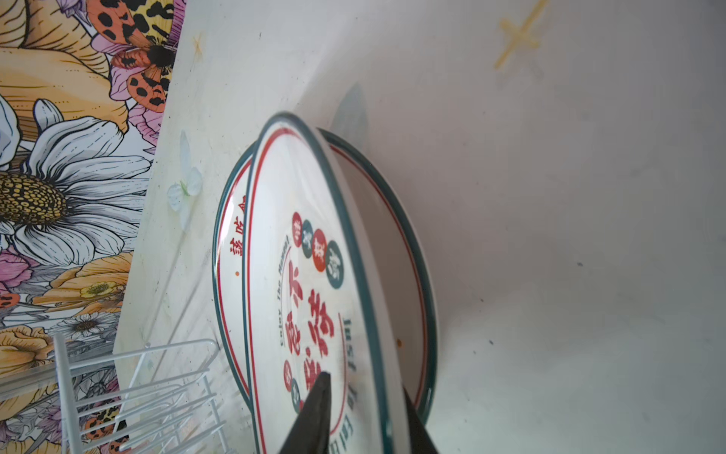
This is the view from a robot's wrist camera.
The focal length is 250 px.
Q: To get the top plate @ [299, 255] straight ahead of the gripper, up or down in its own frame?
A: up
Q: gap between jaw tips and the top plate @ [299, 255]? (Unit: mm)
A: 63
